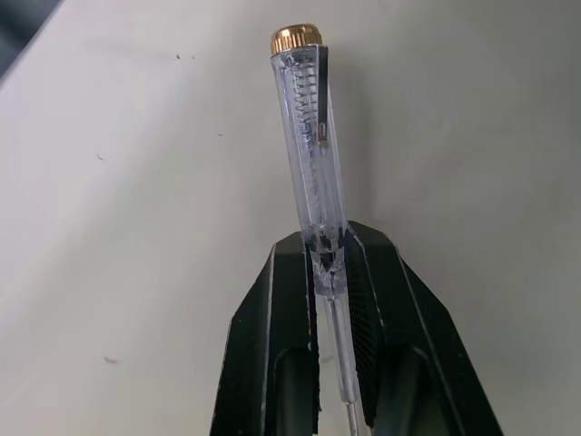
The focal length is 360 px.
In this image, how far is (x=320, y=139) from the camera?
3.47 inches

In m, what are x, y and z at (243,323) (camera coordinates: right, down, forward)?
(-0.008, 0.019, 0.064)

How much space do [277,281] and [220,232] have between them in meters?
0.04

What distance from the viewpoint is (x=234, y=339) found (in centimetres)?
6.3

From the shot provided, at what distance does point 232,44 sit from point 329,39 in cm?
2.5

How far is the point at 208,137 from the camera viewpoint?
9.8 cm

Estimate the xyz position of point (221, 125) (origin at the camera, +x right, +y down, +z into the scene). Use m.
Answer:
(-0.019, -0.025, 0.096)

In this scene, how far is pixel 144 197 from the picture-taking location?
0.10m

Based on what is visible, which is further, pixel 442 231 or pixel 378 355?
pixel 442 231

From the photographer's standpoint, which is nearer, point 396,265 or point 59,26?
point 396,265

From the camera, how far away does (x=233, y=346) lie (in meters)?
0.06

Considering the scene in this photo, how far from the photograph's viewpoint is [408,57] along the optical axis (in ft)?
0.30

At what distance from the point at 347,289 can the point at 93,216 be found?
0.08m

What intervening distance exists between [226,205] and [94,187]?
4.0 cm

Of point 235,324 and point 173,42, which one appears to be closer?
point 235,324

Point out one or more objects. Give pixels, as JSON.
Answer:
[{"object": "clear plastic tester screwdriver", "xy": [309, 137]}]

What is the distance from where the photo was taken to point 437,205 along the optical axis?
0.320 feet

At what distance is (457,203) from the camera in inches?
3.85
